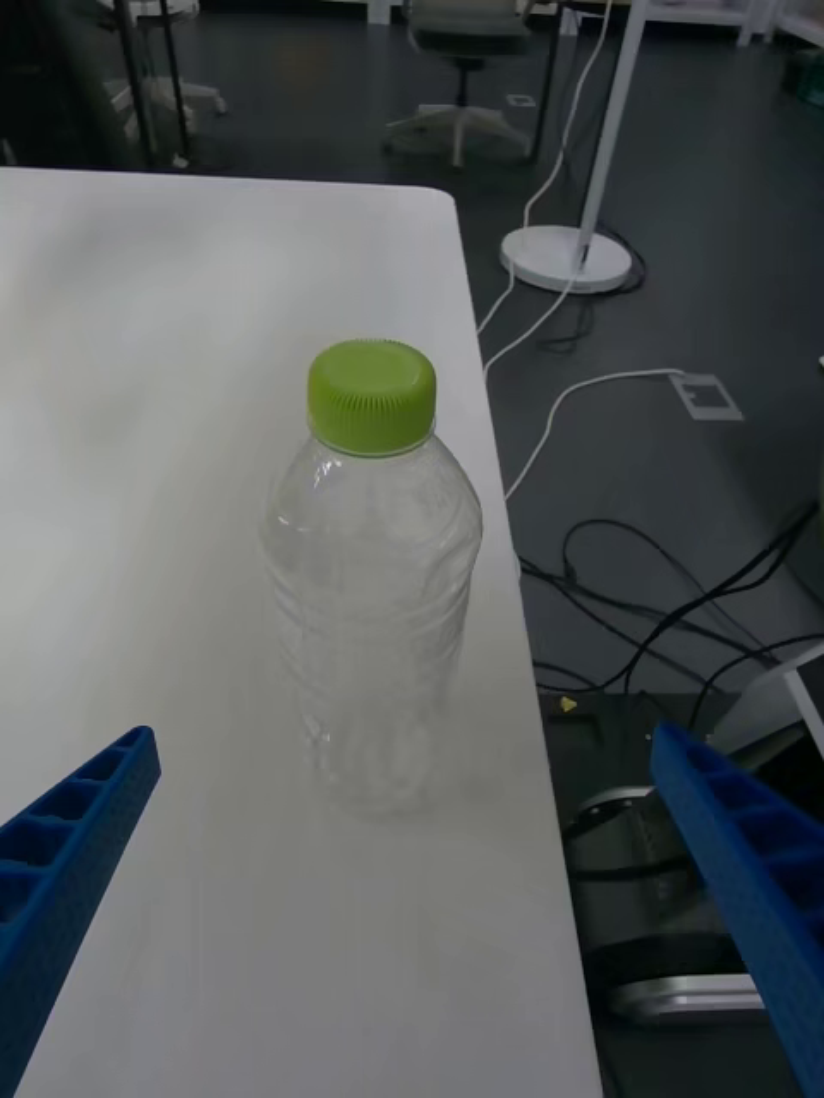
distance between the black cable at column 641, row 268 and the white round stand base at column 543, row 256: 0.37 m.
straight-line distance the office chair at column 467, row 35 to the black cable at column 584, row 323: 1.51 m.
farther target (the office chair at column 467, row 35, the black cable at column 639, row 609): The office chair.
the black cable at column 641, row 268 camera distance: 2.36 m.
